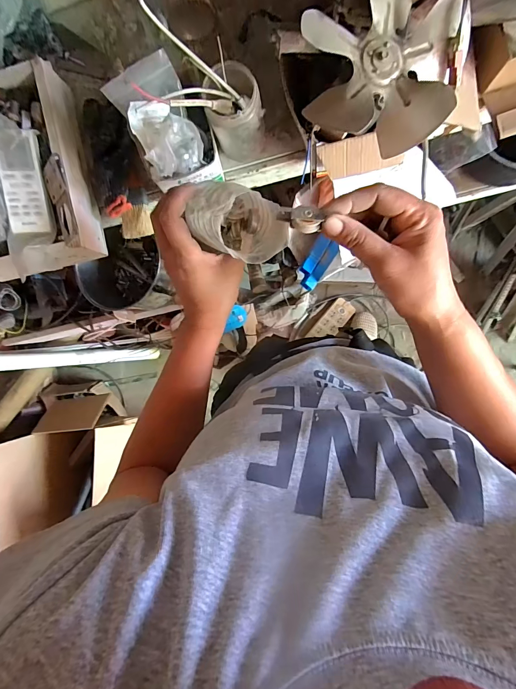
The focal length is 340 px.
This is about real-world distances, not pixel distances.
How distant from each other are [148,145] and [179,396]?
28.7 centimetres

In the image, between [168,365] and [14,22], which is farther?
[14,22]

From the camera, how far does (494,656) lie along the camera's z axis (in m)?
0.14

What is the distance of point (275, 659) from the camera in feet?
0.46

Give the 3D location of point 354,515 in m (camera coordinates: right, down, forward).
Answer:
(0.055, 0.098, 0.194)

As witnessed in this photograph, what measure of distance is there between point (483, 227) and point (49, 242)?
4.531ft

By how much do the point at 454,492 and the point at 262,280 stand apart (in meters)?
0.51

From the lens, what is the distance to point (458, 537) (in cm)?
18.6

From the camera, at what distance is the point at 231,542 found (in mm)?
181

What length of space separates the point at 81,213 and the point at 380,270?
0.39m

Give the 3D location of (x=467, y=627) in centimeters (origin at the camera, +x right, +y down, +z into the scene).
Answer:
(9.1, 12.4, 14.8)

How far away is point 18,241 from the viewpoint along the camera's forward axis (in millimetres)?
423

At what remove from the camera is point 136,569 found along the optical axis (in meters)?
0.17

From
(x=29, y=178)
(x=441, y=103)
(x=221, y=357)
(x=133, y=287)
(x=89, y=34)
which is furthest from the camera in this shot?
(x=221, y=357)

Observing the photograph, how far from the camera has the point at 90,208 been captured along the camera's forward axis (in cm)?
46.8

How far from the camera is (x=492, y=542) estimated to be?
184 millimetres

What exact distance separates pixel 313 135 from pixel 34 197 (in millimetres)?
349

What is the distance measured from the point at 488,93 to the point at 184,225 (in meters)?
0.41

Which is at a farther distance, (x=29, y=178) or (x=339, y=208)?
(x=29, y=178)

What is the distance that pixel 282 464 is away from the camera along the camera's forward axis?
222mm

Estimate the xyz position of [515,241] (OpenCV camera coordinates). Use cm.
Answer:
(83.2, -33.2, 109.2)

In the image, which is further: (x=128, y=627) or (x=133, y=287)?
(x=133, y=287)

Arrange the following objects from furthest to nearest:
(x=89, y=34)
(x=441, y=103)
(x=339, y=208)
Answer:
(x=89, y=34) > (x=441, y=103) > (x=339, y=208)
